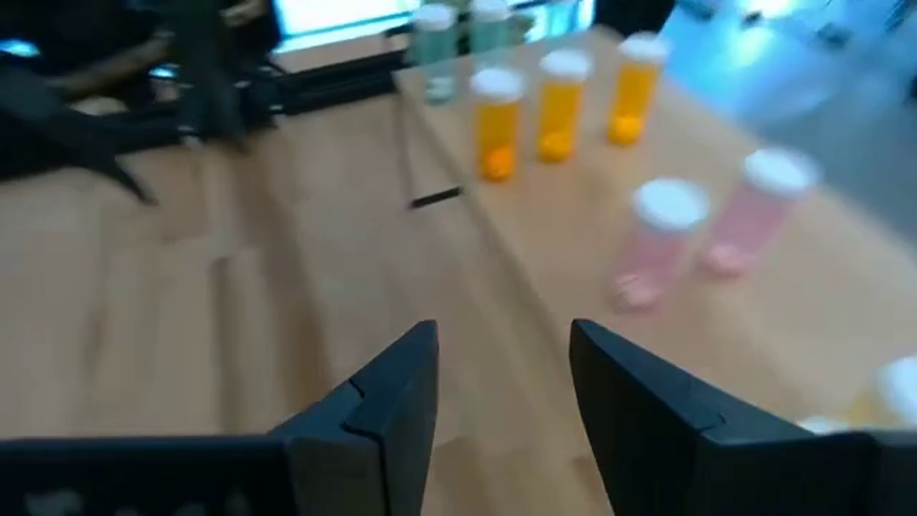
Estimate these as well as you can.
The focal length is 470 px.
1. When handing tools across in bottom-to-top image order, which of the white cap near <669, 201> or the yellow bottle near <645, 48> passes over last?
The yellow bottle.
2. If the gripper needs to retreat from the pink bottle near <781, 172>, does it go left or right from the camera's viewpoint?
Left.
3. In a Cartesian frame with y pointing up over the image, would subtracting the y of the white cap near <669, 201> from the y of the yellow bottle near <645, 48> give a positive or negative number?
Positive.
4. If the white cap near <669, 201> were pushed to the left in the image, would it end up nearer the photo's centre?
Yes.
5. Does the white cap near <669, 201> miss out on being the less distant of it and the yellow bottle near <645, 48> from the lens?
No.
